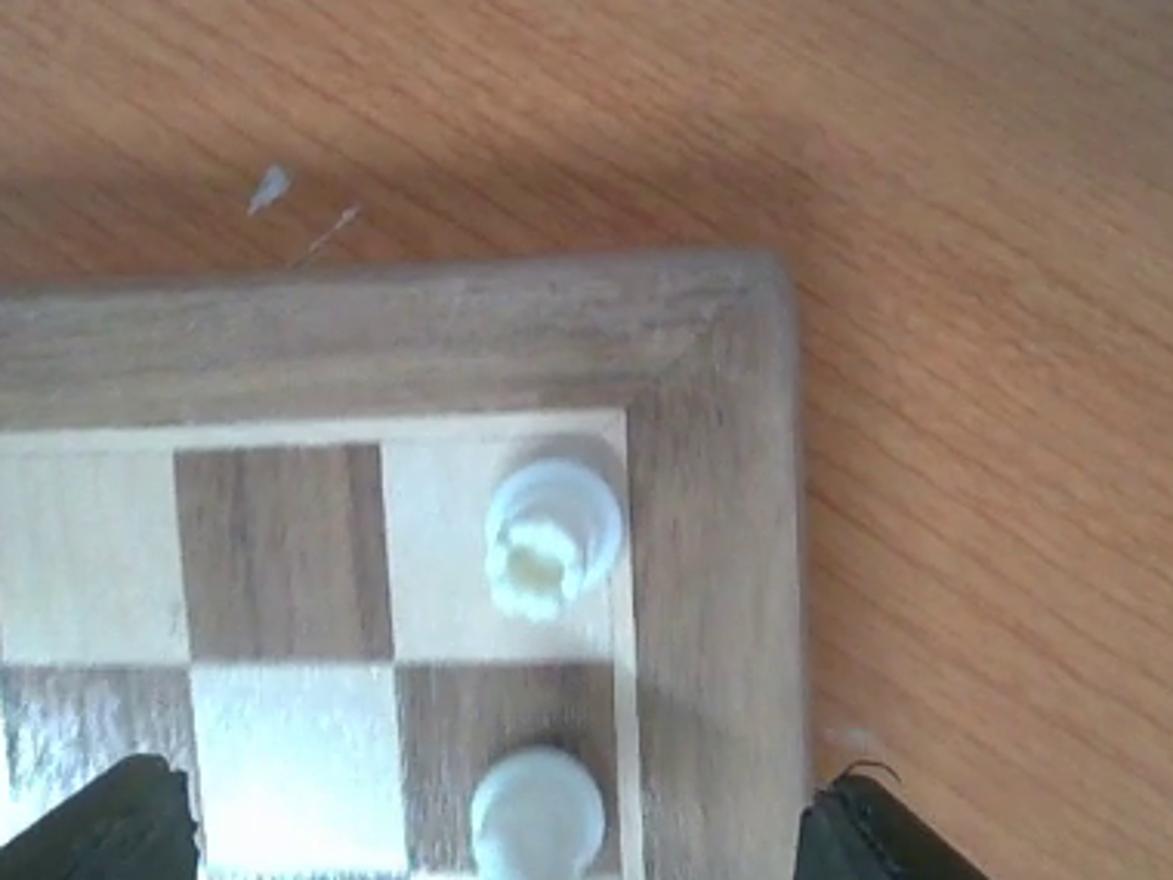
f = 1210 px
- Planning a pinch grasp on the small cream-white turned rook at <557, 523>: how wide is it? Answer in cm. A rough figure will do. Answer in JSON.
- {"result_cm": 2}
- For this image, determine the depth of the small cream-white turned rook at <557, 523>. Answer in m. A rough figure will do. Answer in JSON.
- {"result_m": 0.16}
